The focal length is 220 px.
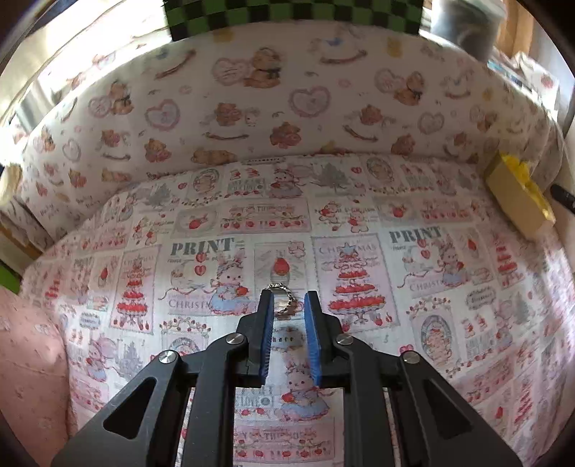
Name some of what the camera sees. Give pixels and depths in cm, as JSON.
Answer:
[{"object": "cloth", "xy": [449, 287], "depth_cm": 13.5}]

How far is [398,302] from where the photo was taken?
13.6cm

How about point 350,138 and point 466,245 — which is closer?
point 466,245

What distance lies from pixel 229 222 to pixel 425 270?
0.160 m

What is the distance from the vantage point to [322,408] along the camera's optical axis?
0.101m

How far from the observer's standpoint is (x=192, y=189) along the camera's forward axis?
0.197 m

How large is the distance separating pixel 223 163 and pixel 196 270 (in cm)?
11.8

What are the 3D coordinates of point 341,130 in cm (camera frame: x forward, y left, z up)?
(19.0, -5.3, 10.6)

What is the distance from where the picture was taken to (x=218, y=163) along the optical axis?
212mm

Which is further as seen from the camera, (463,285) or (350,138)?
(350,138)

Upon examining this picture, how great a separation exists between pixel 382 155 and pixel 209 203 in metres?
0.185

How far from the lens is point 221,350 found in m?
0.070

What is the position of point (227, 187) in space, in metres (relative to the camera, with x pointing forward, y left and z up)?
(0.193, 0.053, 0.048)

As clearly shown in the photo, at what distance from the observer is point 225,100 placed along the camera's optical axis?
0.152m

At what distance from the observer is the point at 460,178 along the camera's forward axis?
0.197m

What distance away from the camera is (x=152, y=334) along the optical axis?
0.424 feet

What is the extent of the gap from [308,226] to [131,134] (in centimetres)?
19.4

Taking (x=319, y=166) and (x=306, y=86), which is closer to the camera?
(x=306, y=86)
